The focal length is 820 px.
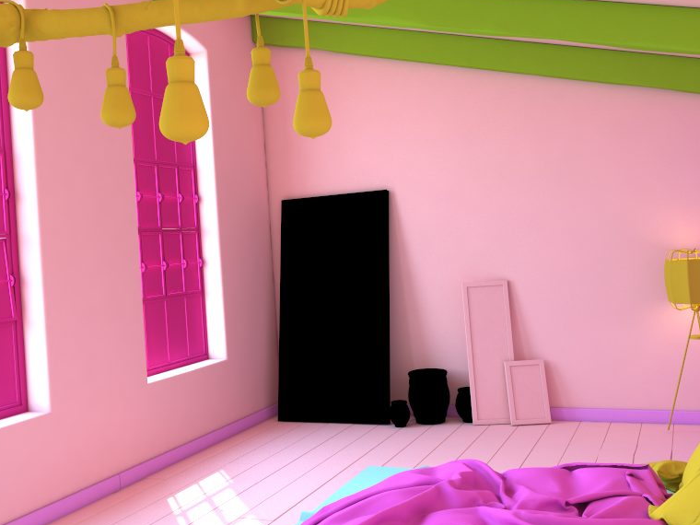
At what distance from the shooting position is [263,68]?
2403 millimetres

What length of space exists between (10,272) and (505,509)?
140 inches

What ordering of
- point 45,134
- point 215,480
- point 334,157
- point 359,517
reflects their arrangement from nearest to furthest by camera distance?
point 359,517 < point 45,134 < point 215,480 < point 334,157

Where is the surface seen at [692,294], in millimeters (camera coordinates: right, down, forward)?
(2668, 245, 6560)

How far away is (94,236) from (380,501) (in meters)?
2.99

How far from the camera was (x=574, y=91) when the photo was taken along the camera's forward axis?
7310 millimetres

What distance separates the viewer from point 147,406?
6.41m

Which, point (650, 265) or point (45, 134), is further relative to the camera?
point (650, 265)

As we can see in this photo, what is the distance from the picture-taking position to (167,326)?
7.06 meters

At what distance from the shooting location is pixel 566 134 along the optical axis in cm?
735

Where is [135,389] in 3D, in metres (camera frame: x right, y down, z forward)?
(-1.66, 0.98, 6.27)

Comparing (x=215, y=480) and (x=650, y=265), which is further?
(x=650, y=265)

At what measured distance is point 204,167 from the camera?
756 centimetres

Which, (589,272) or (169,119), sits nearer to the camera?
(169,119)

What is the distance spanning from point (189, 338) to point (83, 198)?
2.01 m

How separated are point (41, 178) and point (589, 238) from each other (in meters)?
4.62

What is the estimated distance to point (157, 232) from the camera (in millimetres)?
6971

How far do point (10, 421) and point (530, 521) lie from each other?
3328 millimetres

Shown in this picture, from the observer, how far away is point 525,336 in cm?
757

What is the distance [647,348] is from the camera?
7.20m

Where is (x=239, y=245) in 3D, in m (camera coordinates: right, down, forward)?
(-1.08, -0.17, 7.87)

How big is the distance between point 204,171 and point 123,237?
60.8 inches

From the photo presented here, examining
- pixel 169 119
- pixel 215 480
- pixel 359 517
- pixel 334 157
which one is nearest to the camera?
pixel 169 119
